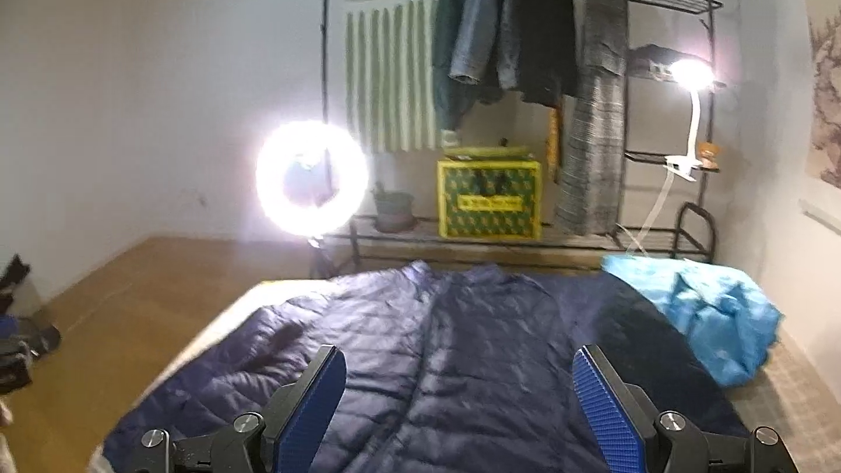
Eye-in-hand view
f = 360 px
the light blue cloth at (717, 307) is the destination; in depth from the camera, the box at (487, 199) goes closer
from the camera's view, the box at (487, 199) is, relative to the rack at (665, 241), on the left.
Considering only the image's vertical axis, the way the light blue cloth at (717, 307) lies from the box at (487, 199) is down.
